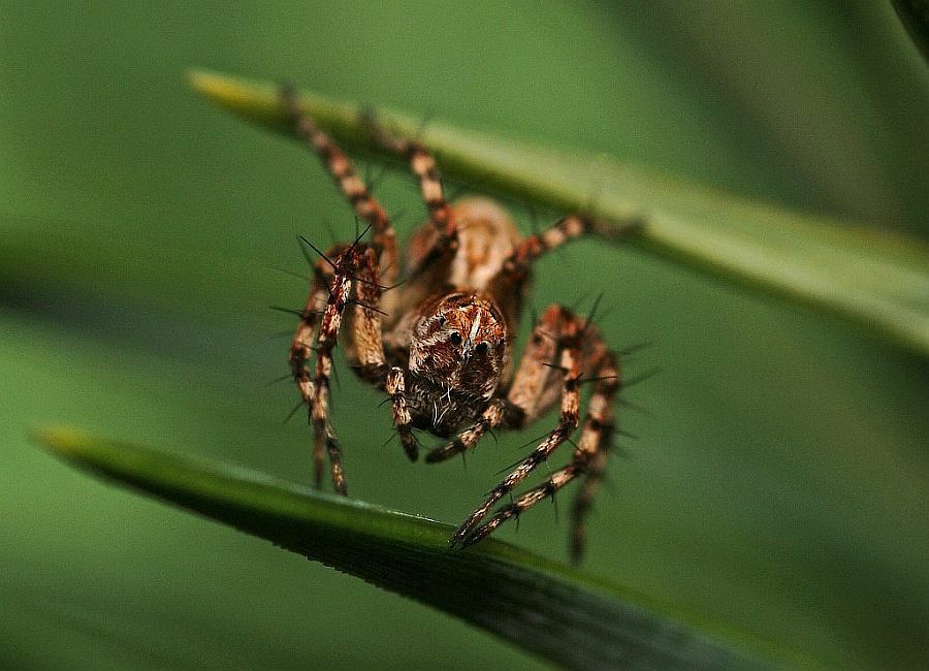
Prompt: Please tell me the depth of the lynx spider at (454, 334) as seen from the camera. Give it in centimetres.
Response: around 4.1cm

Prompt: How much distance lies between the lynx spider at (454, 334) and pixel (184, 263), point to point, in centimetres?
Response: around 0.8cm

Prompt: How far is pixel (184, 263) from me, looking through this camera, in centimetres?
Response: around 4.4cm

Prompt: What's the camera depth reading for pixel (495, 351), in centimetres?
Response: around 4.2cm

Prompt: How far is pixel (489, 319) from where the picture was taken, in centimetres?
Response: around 4.2cm

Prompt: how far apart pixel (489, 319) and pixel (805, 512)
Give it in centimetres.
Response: around 1.4cm

